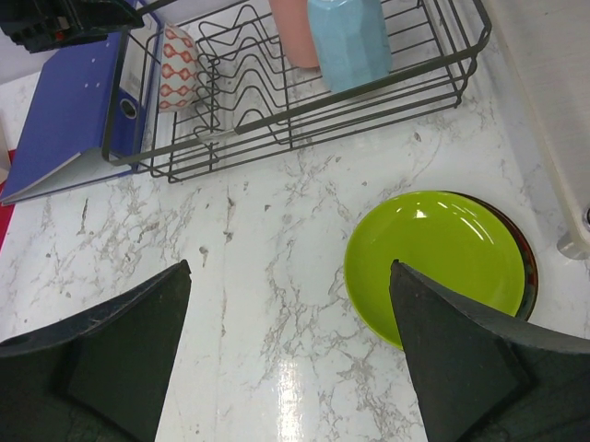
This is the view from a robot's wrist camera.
Could you estimate how far the lime-green bowl at [433, 253] is from the camera? A rough figure will do.
Around 34 cm
Which is nearer in depth, the surface at [145, 287] or the surface at [546, 29]?
The surface at [145, 287]
From the camera's point of view, is the surface at [277, 96] or the surface at [437, 127] farther away?
The surface at [277, 96]
Depth estimate for the surface at [85, 98], please. A rough figure will do.
Around 53 cm
Can you tell how far the surface at [323, 392] is from the camera? A rough figure will do.
Around 34 cm
What's the camera depth reading for the surface at [497, 99]? A rough figure will do.
Around 39 cm
